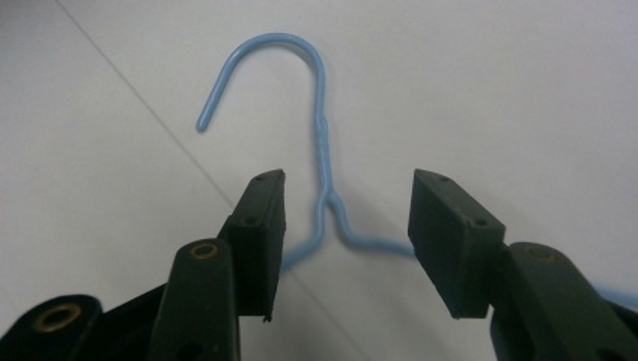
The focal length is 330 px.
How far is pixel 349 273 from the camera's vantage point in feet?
0.435

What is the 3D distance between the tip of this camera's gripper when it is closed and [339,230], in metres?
0.028

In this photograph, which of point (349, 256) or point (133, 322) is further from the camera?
point (349, 256)

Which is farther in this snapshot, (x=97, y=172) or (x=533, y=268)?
(x=97, y=172)

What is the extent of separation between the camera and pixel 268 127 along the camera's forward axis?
0.488ft

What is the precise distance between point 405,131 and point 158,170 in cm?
11.1

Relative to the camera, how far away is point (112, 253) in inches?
5.38

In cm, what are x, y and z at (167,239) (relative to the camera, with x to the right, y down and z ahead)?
(-6.3, 2.5, 13.7)

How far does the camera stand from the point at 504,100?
0.491 ft

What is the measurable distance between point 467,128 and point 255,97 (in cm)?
9.8

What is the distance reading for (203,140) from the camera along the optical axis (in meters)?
0.148

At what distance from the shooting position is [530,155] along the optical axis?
0.143 m

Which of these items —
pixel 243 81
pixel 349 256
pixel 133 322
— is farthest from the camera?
pixel 243 81

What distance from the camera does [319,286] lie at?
13.1 cm

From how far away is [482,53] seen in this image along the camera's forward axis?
0.156 metres

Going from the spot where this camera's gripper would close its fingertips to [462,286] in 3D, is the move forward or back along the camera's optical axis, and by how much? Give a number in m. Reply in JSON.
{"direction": "back", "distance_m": 0.039}

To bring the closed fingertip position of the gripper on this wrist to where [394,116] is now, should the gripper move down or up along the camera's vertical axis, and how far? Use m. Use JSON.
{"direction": "up", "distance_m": 0.035}

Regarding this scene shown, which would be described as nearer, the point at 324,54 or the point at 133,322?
the point at 133,322

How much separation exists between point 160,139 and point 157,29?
5.9cm

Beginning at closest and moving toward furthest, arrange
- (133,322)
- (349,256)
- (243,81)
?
(133,322) → (349,256) → (243,81)

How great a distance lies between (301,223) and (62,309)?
0.091 meters

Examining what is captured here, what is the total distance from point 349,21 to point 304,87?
42mm

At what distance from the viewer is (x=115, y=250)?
0.137 meters

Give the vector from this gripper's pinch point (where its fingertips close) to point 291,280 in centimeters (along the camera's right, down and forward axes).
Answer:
(-2.0, 3.4, 2.0)

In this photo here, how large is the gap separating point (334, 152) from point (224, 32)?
8.3cm

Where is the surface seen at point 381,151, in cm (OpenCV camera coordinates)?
(2.8, -1.3, 14.5)

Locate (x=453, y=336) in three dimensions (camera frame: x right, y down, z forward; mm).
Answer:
(52, 60, 126)
